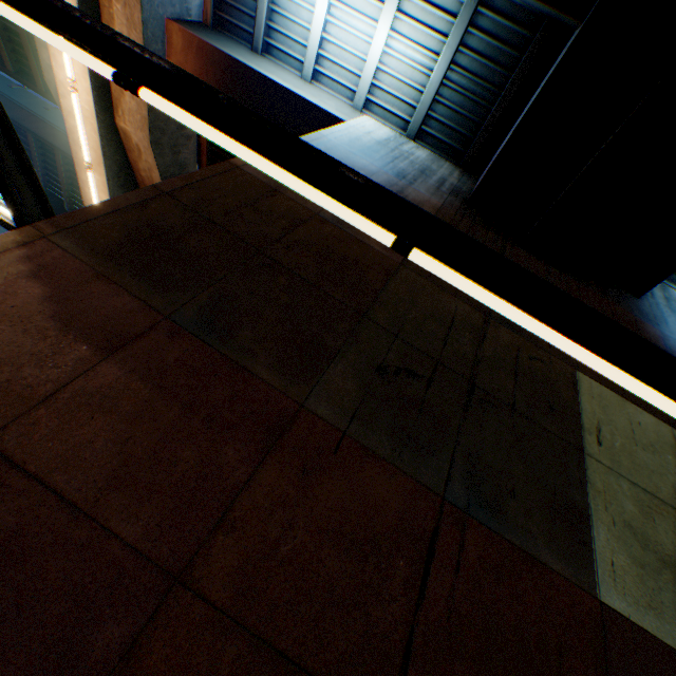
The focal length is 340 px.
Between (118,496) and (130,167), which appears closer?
(118,496)

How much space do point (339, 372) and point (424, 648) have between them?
217cm

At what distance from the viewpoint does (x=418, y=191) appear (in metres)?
7.30

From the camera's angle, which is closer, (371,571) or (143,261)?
(371,571)

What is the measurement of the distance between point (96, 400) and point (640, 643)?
15.5ft

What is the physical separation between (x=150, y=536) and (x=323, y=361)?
1977 mm

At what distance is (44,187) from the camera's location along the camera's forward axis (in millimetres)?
18547

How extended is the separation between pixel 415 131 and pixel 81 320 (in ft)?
31.4

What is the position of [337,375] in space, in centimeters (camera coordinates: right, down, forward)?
(-1, 38, 343)

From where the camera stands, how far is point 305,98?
895 centimetres

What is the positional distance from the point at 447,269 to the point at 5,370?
321cm

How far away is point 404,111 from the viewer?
9.53m

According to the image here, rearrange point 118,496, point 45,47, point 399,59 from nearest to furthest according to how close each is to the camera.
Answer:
point 118,496 < point 399,59 < point 45,47

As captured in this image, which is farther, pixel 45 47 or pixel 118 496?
pixel 45 47

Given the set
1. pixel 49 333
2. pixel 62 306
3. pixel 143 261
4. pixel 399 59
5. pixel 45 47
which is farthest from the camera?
pixel 45 47

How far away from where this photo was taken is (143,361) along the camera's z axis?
2.84 metres

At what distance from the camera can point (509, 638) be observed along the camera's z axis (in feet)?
8.02

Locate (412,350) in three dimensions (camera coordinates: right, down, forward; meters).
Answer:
(0.89, 0.15, 4.04)

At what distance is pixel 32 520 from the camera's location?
6.57ft

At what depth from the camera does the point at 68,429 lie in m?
2.36

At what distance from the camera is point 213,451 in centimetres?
258

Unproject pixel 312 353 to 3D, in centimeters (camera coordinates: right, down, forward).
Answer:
(-27, 16, 350)

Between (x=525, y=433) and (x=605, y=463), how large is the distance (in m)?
1.08
